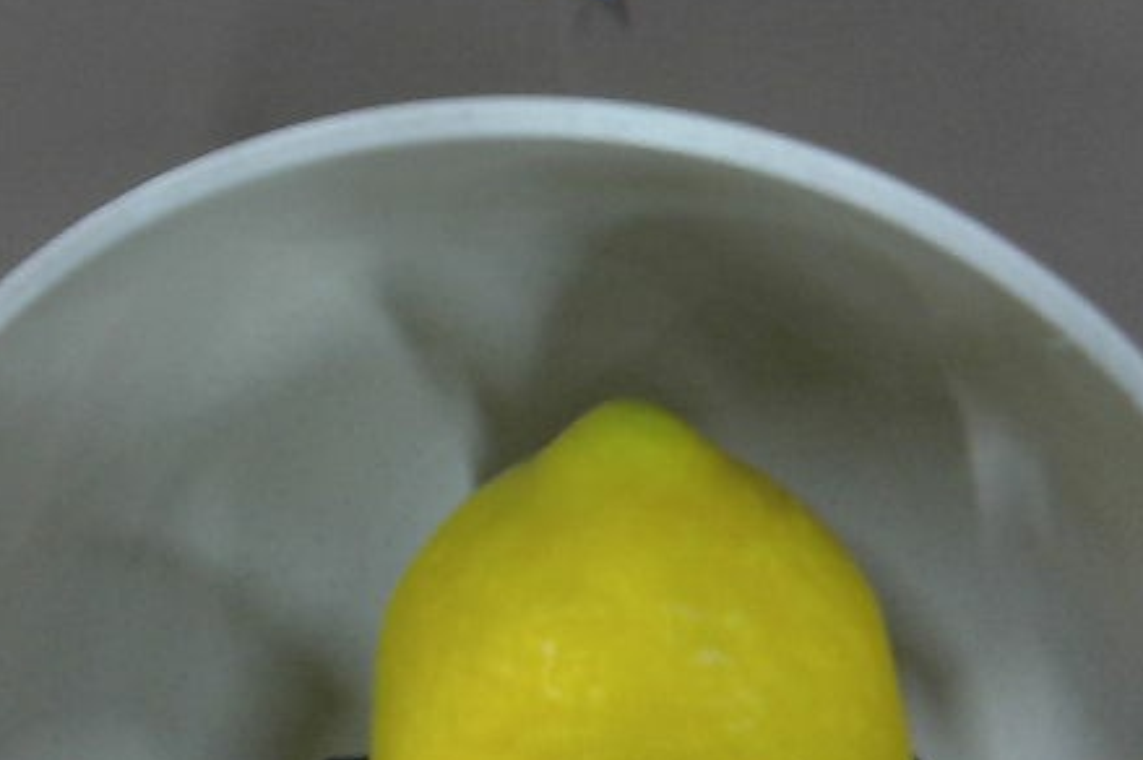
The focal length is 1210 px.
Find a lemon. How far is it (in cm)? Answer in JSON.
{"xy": [644, 758], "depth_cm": 11.5}
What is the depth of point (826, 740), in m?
0.119
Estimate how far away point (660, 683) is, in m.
0.118
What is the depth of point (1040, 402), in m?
0.140
